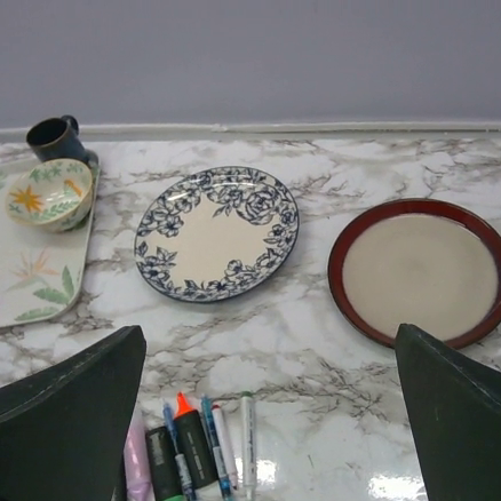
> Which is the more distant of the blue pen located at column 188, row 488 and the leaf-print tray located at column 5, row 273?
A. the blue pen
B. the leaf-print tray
B
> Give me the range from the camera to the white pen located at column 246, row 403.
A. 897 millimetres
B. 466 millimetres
B
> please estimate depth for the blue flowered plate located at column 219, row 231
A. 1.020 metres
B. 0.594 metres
B
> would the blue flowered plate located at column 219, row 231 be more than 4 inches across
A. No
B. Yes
B
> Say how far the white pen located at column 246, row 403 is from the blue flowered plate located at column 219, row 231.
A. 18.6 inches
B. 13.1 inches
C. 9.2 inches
C
